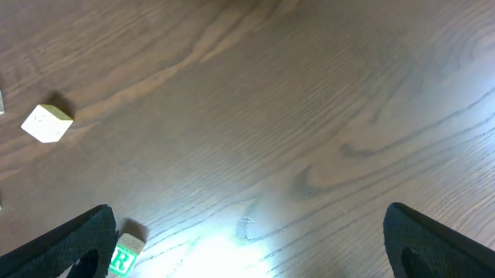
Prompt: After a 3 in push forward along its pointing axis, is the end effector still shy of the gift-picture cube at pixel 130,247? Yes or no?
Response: Yes.

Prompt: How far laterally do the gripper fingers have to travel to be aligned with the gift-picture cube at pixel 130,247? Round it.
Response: Left by 5 in.

